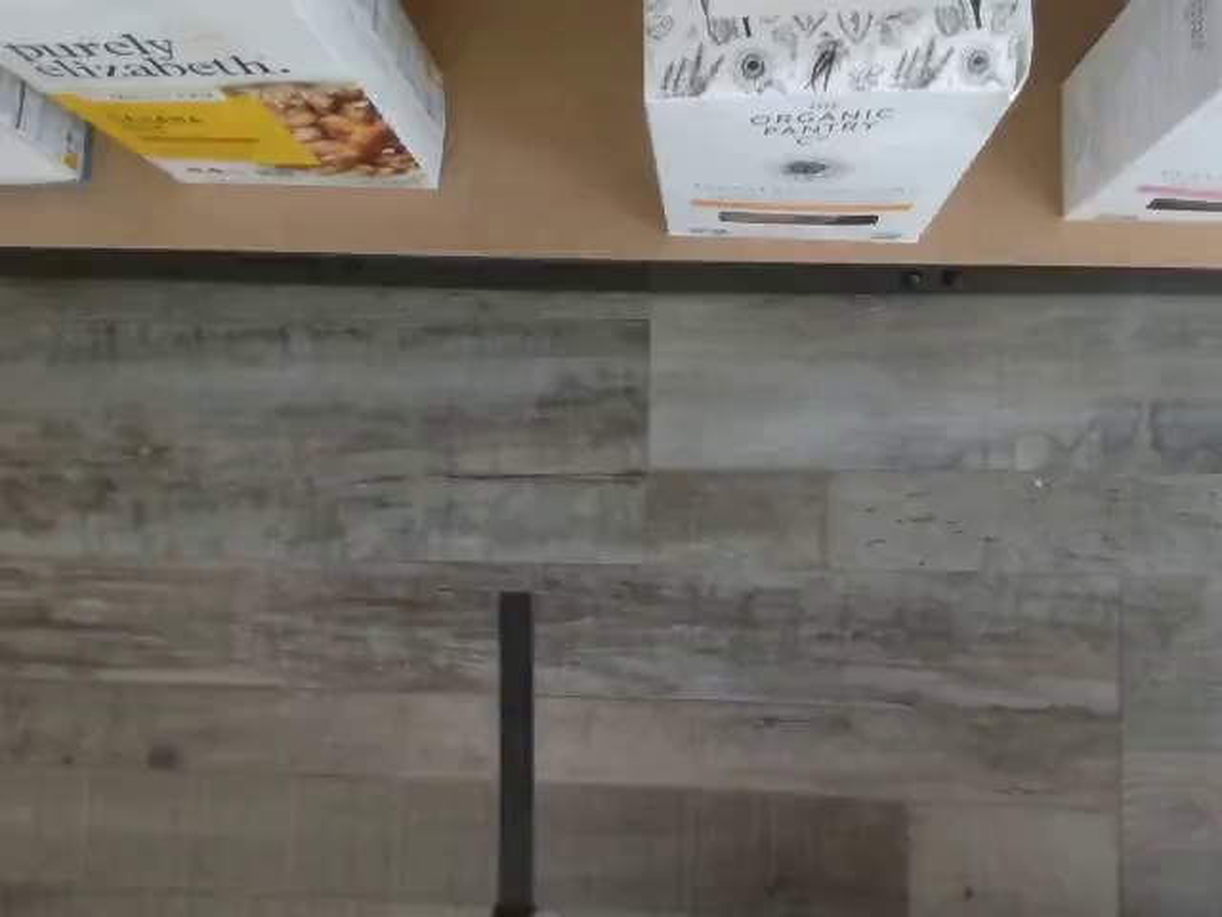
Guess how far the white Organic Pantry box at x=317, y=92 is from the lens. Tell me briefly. 0.445 meters.
